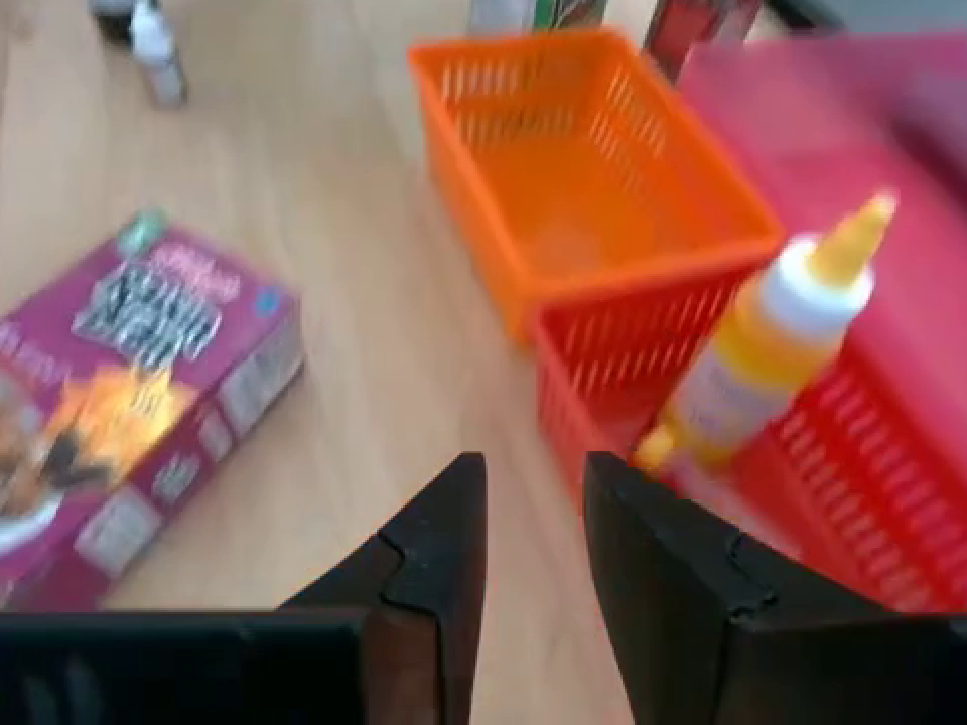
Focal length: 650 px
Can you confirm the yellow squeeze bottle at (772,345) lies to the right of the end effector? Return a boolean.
true
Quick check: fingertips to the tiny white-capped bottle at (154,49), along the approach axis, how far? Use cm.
25.2
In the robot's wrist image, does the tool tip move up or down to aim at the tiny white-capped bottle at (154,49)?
up
